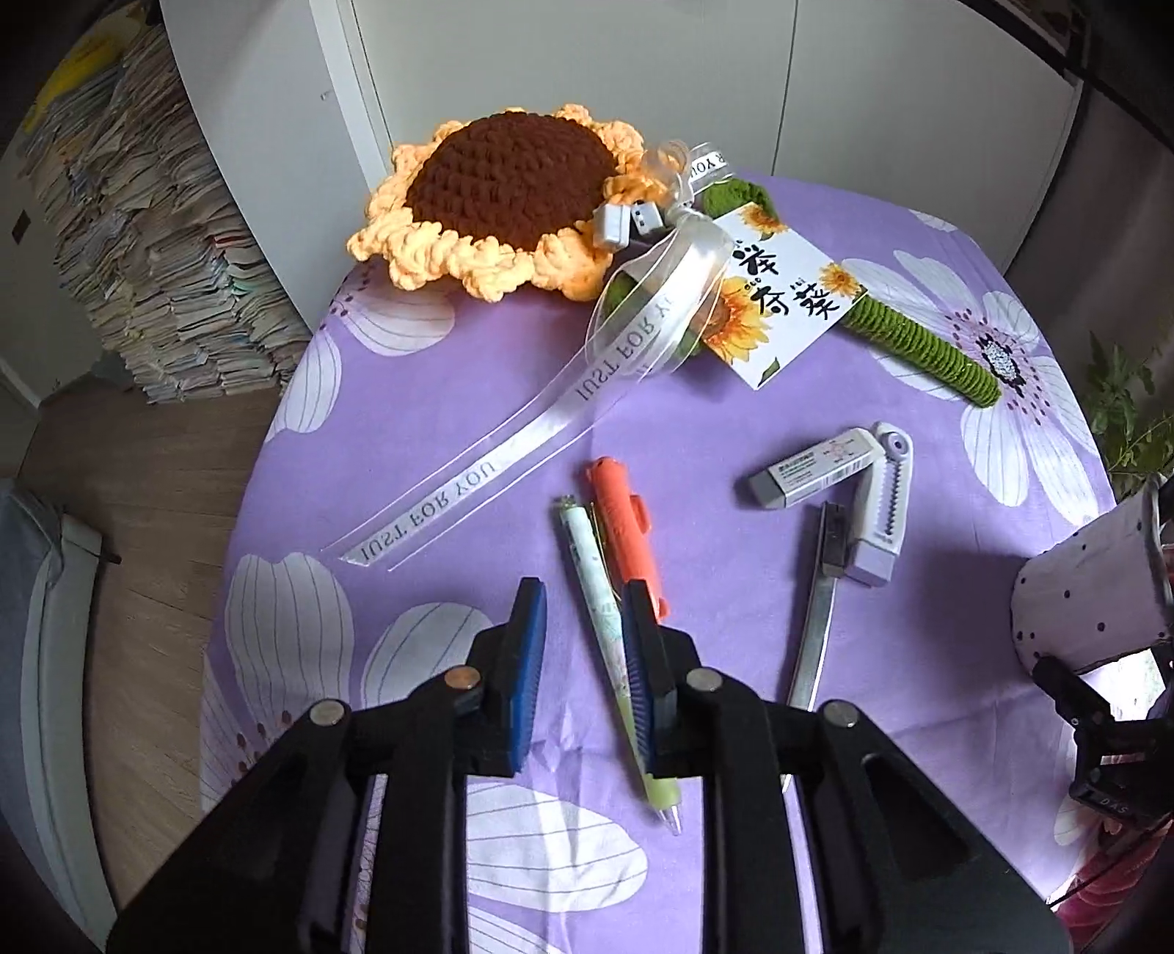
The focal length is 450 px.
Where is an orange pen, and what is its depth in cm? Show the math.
Position in the image: (624, 528)
Endpoints: (606, 546), (649, 533)
Span in the image = sqrt((649 - 606)^2 + (546 - 533)^2) = 45 px
True span: about 1.7 cm
Distance from the camera = focal length * true span / span in the image = 450 * 1.7 / 45 = 17.0 cm
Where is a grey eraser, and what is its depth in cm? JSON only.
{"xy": [815, 466], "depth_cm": 16.9}
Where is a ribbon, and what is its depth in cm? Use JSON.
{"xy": [588, 396], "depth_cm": 19.8}
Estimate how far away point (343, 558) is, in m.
0.175
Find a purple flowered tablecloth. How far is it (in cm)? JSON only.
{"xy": [441, 411], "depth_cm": 21.1}
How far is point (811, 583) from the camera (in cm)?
16.2
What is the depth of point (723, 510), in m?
0.179
